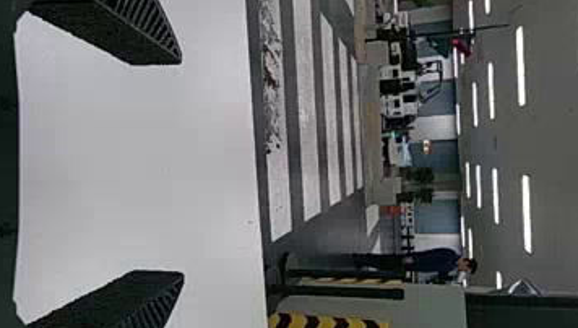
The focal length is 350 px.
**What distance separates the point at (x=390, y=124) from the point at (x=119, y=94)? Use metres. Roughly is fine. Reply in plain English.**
It's about 9.8 m.

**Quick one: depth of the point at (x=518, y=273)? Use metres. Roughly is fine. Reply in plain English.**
Somewhere near 6.1 m.

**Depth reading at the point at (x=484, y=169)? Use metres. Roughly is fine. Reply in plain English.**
9.0 m, roughly.

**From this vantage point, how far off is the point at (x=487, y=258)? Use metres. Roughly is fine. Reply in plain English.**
It's about 8.8 m away.

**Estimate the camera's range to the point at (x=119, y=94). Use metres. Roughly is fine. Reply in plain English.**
Looks like 0.3 m.

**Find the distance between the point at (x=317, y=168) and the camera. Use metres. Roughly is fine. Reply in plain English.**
It's about 3.6 m away.

